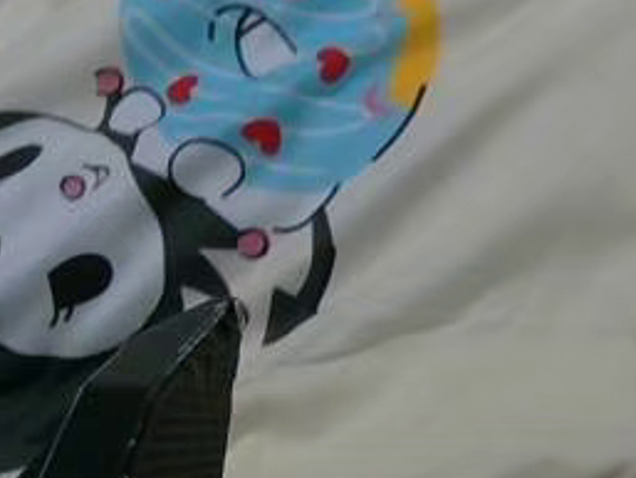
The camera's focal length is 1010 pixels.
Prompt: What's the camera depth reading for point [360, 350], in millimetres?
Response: About 327 mm.

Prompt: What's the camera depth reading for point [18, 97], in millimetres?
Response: About 399 mm.

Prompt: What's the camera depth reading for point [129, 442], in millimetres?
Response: About 80 mm.

